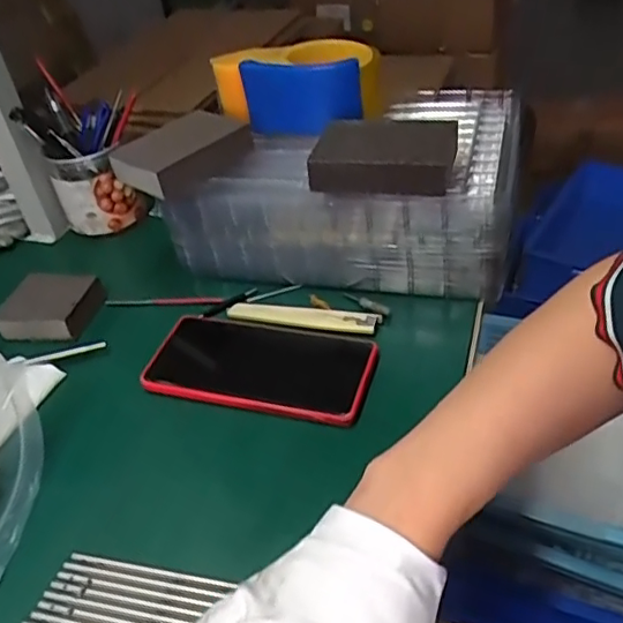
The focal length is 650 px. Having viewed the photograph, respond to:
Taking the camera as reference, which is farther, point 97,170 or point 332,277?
point 97,170

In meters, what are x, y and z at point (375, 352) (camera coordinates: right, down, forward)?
(0.046, 0.029, 0.468)

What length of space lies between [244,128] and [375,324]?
19.3 cm

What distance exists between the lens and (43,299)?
1.787 ft

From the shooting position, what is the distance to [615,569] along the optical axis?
27.73 inches

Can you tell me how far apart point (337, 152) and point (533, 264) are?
0.935m

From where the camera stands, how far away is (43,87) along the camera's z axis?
600mm

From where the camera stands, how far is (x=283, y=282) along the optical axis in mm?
566

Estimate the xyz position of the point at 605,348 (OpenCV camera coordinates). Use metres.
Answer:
(0.152, 0.019, 0.338)

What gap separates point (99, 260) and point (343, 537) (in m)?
0.451

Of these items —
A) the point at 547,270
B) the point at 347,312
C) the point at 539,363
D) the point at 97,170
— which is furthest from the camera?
the point at 547,270

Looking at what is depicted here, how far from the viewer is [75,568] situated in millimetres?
380

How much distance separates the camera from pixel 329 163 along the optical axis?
46.4 centimetres

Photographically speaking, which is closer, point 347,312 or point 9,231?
point 347,312

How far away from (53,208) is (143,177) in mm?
181

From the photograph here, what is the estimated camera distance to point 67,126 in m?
0.618

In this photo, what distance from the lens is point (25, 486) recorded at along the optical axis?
1.386 ft

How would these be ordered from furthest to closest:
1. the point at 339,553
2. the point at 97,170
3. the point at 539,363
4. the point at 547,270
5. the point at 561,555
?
the point at 547,270
the point at 561,555
the point at 97,170
the point at 539,363
the point at 339,553

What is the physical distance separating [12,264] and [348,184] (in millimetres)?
384

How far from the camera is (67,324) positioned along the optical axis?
0.532 metres

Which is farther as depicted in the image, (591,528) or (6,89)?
(591,528)

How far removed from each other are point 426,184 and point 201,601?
30.1cm

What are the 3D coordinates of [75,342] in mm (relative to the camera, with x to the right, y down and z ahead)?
(-192, 25, 533)
